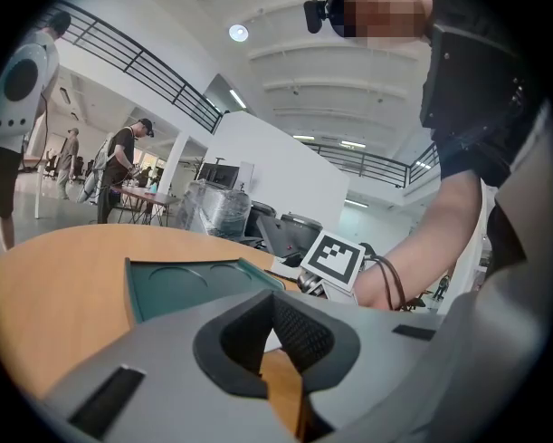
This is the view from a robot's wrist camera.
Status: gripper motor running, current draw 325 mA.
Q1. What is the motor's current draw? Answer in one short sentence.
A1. The gripper motor is drawing 325 mA.

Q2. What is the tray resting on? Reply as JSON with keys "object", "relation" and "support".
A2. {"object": "tray", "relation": "on", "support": "round table"}

Q3. Relative to the surface at <255, 258>, how far back does the surface at <315, 234> sit?
A3. It's 1.34 metres deeper.

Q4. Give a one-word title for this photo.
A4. Workshop

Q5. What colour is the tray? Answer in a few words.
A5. Dark teal green

Q6. Which of the surface at <280, 163> or the spot at <185, 284> is the shorter distance from the camera?
A6. It's the spot at <185, 284>.

